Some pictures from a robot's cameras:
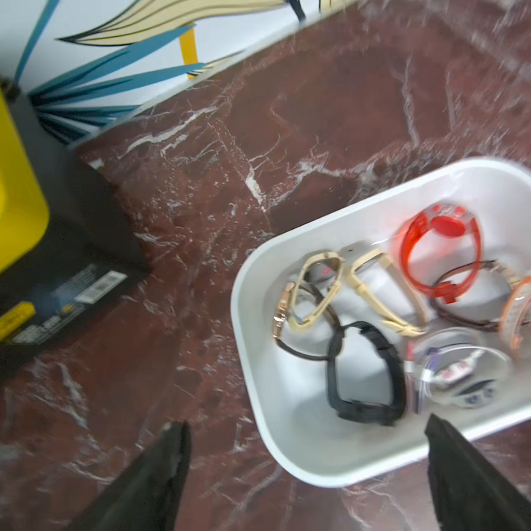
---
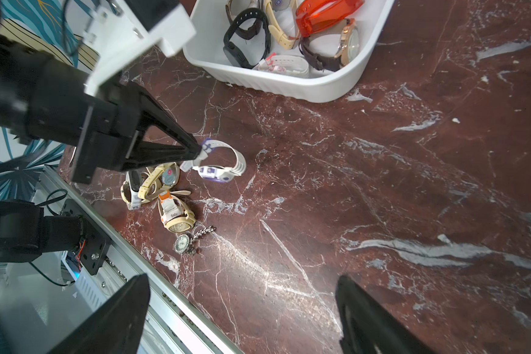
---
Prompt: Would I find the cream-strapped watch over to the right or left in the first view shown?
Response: right

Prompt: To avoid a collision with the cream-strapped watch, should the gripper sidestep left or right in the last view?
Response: right

